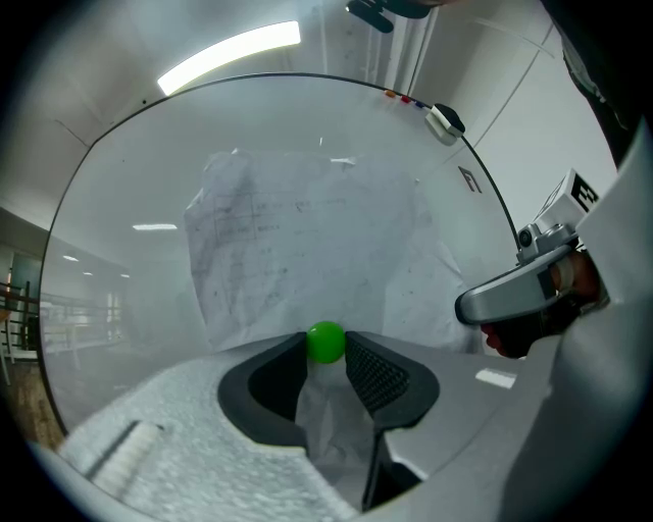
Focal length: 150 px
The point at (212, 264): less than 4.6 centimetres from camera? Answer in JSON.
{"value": false}
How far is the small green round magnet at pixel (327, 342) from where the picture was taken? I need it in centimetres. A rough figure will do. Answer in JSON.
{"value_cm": 10}
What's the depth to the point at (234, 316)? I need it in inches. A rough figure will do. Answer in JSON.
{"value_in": 4}
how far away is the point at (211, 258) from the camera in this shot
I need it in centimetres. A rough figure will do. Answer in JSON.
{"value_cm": 10}
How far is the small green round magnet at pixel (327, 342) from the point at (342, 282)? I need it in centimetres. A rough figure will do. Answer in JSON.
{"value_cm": 4}
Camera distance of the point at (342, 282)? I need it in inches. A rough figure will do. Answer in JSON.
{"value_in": 5}
